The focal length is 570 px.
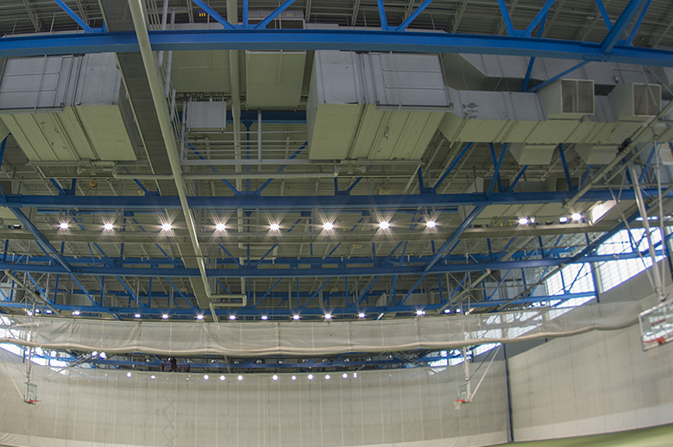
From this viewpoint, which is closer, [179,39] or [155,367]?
[179,39]

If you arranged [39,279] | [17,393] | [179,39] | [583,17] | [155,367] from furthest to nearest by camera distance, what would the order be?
[155,367], [17,393], [39,279], [583,17], [179,39]

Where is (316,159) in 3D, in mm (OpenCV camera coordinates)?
(-744, -2083, 18343)

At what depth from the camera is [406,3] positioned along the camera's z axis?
18.2 metres

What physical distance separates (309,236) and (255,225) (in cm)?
567

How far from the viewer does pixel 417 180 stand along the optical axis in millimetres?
25451

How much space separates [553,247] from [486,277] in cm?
591

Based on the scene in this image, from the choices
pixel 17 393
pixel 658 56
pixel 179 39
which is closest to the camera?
pixel 179 39

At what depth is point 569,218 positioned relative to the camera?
25.6 m

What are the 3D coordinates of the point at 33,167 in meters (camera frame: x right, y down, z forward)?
(-12.50, -2.25, 21.81)

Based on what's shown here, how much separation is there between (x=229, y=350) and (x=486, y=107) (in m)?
14.9

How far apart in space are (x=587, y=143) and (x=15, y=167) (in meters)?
21.3

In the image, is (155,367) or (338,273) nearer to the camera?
(338,273)

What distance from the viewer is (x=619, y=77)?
19.0m

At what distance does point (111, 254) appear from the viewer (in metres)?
32.9

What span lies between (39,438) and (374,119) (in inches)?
1898

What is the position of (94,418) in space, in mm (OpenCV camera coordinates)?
(-22347, 17864, 51499)

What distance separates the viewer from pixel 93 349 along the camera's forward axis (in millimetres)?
24133

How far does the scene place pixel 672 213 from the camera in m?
31.0

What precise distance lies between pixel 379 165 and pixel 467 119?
18.8ft

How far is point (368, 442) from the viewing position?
54.1 meters

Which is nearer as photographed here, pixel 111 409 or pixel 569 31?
pixel 569 31

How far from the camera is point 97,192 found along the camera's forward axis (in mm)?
26097
